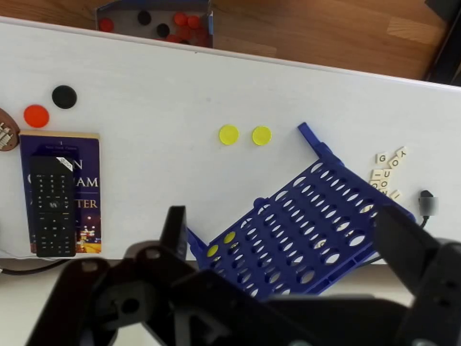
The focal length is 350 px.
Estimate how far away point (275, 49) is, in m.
1.16
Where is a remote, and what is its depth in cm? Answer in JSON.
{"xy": [53, 205], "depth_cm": 53.1}
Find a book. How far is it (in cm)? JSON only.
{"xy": [46, 143], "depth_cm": 51.7}
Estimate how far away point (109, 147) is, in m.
0.54
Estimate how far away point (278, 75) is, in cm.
53.8
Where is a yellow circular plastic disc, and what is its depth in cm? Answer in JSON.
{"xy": [230, 236], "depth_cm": 54.0}
